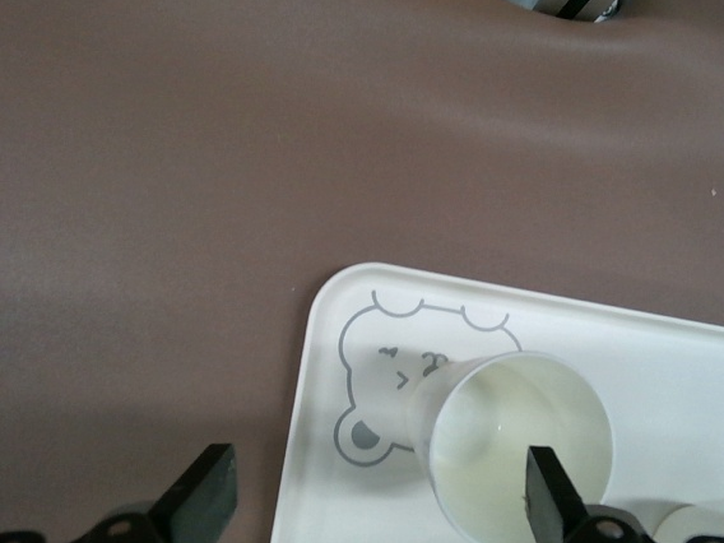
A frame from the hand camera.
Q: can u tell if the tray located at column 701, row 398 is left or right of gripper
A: Should be right.
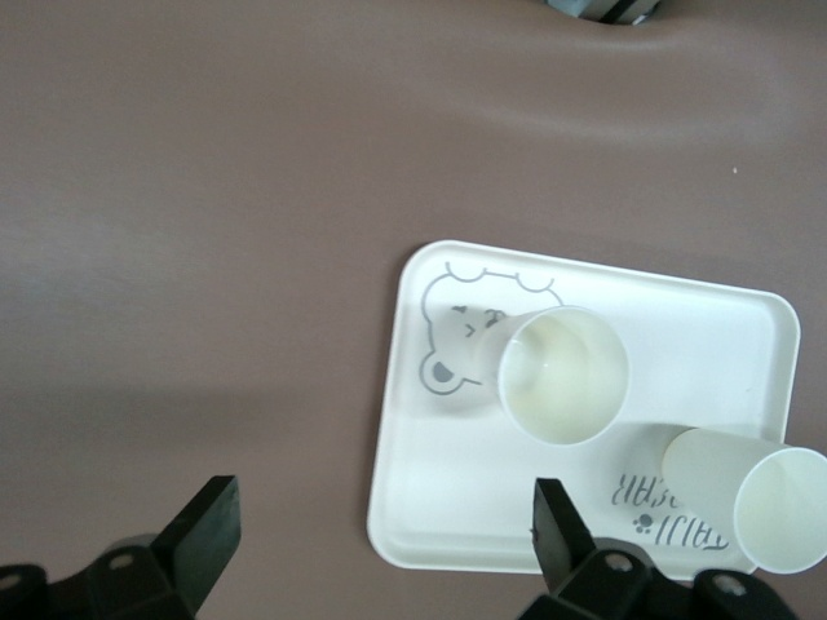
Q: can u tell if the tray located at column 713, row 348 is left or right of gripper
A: Should be right.
